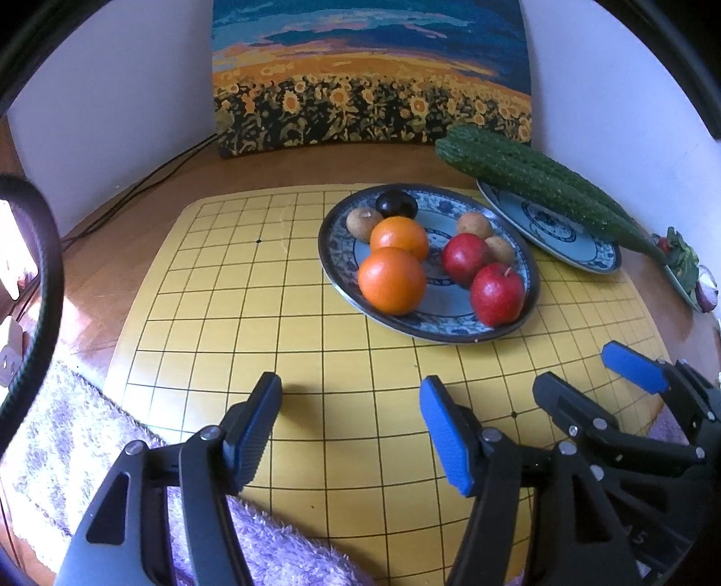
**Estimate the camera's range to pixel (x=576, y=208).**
0.177 metres

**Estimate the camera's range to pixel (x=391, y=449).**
0.109 metres

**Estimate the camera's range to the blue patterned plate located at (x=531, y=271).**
0.156 metres

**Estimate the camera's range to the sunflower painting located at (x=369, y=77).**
0.270 metres

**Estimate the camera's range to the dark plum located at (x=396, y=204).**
0.176 metres

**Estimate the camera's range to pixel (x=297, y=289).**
0.162 metres

